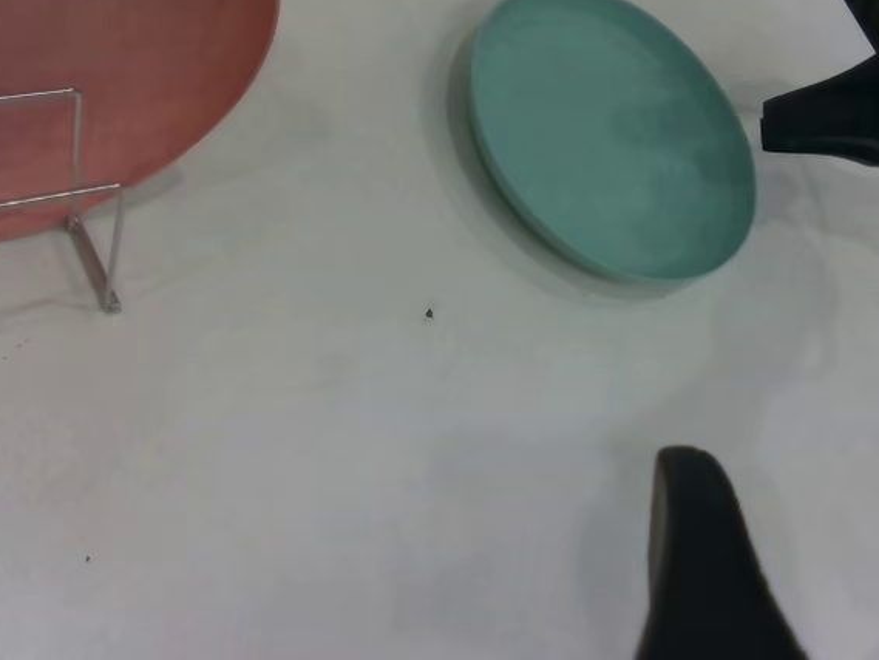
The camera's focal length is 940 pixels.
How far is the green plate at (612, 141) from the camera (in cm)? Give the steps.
Actual size ~ 19.0 cm
Opposite edges: (507, 1), (708, 269)
Size in the image = sqrt((708 - 507)**2 + (269 - 1)**2) = 335 px
Depth = focal length * actual size / size in the image = 940 * 19.0 / 335 = 53.3 cm
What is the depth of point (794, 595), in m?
0.48
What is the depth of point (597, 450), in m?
0.46
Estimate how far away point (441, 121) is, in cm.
50.2
